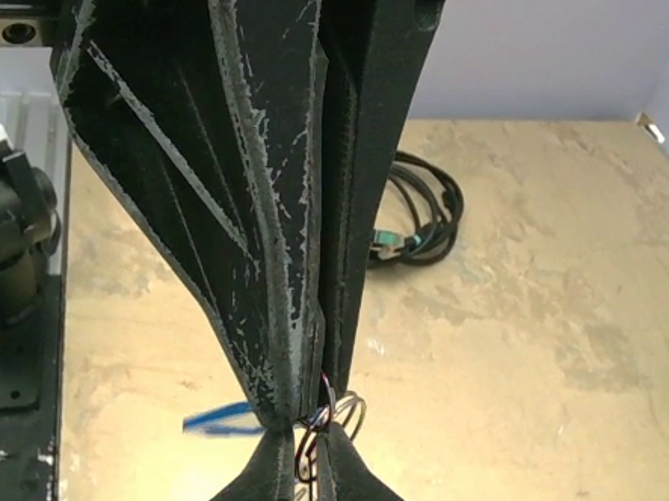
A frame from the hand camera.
**Question:** What distance separates the surface at (x=529, y=378) from the camera? A rough figure will do.
**Answer:** 551 millimeters

**Question:** Along the viewing direction, how far away is the surface at (x=174, y=136)? A rough figure will do.
**Answer:** 119 millimeters

**Question:** So how far away from us is the surface at (x=496, y=400) in this picture? A rough figure will do.
**Answer:** 529 millimeters

**Question:** Find the distance between the surface at (x=168, y=467) and the camera. A rough figure will do.
**Answer:** 443 millimeters

